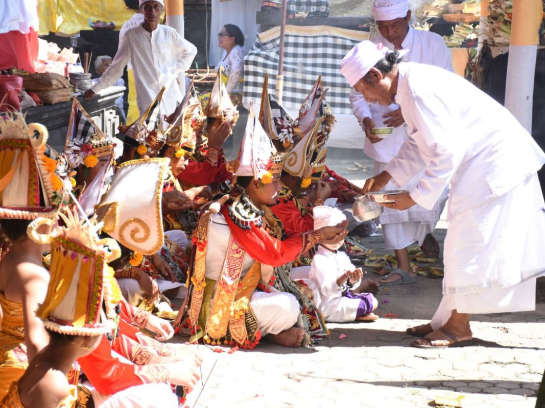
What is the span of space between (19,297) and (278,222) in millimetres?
2269

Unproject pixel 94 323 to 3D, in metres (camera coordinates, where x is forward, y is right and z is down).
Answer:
(2.30, -0.58, 0.39)

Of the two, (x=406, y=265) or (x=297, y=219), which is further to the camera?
(x=406, y=265)

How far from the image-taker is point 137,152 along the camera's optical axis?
569 centimetres

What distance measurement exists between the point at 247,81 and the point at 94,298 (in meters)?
10.4

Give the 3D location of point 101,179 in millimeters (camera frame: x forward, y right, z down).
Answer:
(3549, -851, -121)

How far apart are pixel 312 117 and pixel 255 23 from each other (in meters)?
7.68

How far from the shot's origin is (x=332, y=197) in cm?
654

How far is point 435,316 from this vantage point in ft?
15.8

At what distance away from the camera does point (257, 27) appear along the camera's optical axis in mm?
13087

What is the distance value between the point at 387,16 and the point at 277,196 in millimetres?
2308

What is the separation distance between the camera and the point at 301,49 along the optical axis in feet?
41.6

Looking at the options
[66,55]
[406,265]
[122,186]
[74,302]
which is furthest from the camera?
[66,55]

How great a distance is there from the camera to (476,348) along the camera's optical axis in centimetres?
463

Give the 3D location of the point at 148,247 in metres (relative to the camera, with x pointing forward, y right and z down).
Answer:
(3.20, -0.56, 0.19)

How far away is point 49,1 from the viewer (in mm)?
13980

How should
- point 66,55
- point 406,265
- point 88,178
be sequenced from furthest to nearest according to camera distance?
point 66,55 → point 406,265 → point 88,178

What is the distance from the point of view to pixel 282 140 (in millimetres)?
5746

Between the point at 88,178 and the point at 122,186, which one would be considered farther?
the point at 88,178

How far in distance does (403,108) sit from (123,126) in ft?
8.87

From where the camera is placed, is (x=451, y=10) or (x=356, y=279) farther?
(x=451, y=10)

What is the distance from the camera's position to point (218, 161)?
613 cm

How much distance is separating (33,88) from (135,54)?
125cm
